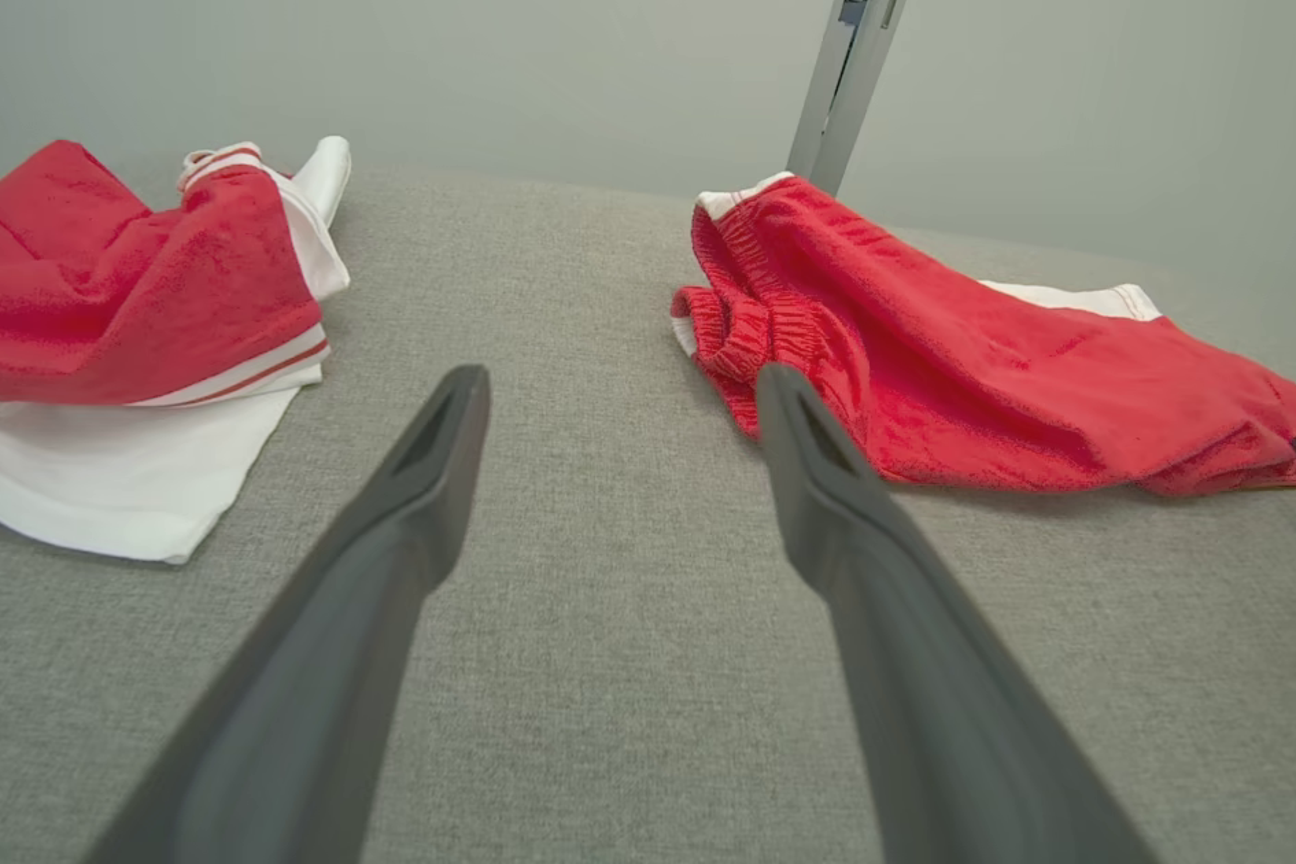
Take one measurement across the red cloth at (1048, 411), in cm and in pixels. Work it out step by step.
Actual size ≈ 24.8 cm
Edge pixels: (709, 282), (1246, 487)
Size in pixels = √((1246 - 709)² + (487 - 282)²) = 575 px
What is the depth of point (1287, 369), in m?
0.397
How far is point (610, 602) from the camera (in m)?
0.211
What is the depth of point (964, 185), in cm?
82.2
